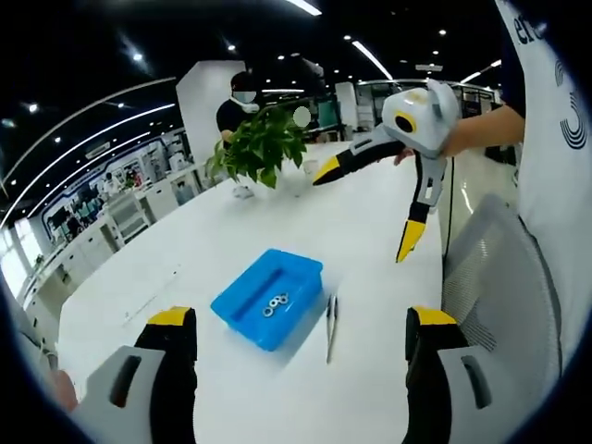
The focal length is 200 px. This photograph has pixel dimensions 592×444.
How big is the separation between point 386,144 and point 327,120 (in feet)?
5.55

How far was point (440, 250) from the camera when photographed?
336 millimetres

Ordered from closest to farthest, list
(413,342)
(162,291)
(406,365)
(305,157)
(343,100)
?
(413,342)
(406,365)
(162,291)
(305,157)
(343,100)

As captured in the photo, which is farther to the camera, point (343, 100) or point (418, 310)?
point (343, 100)

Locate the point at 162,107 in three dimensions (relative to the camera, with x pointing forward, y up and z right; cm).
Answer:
(309.7, 267.5, -319.9)

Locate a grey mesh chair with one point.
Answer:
(499,278)

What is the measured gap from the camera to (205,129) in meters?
3.05

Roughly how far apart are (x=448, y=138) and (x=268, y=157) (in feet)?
1.82

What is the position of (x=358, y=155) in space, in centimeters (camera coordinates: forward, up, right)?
(23.7, 8.8, 7.7)

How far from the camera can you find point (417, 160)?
0.632 ft

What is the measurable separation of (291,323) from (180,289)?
0.992ft

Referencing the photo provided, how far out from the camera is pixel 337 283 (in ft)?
1.12

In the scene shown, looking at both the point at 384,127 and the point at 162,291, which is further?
the point at 162,291

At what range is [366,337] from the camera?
23.6 centimetres

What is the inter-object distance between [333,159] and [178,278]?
1.531 ft

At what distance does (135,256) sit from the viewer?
57.4 cm

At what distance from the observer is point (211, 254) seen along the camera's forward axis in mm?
500

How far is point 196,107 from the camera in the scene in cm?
284.0
